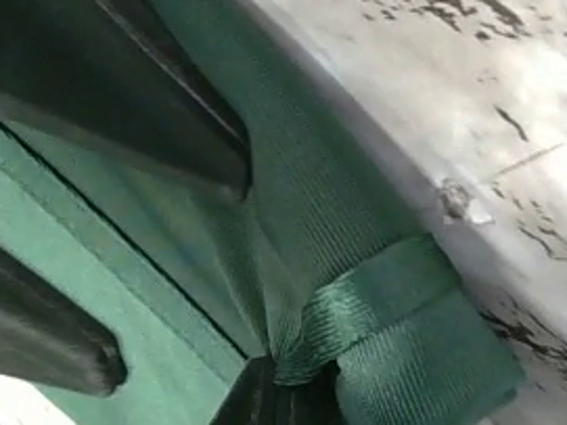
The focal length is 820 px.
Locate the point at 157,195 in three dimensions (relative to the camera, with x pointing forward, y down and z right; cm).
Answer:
(14.4, -0.3, -2.2)

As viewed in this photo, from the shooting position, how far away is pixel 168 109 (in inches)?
4.50

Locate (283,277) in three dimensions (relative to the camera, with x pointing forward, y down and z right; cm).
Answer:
(11.8, 0.9, 0.0)

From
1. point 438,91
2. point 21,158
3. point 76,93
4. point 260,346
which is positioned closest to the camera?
point 438,91

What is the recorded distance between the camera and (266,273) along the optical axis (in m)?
0.125

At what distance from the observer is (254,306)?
0.137 metres

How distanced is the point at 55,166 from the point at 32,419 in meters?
0.186

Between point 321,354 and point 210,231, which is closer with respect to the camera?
point 321,354

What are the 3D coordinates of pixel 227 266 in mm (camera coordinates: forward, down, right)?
(139, 9, -9)

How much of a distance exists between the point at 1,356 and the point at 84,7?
45mm

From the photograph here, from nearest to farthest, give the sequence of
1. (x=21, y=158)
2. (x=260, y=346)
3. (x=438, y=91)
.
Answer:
1. (x=438, y=91)
2. (x=260, y=346)
3. (x=21, y=158)

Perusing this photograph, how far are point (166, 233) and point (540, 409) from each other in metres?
0.071

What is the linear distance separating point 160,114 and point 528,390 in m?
0.066

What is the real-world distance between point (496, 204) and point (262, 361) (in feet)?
0.184

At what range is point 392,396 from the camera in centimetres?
10.7

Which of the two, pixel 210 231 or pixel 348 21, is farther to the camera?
pixel 210 231

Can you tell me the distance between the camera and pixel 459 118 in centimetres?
9.8

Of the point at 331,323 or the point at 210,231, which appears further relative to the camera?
the point at 210,231

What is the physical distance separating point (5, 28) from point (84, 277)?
77mm

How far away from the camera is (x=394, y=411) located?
106mm

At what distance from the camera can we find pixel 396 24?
0.097 meters

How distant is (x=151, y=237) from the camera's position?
15.5 cm

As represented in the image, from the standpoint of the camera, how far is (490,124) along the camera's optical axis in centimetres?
9.6
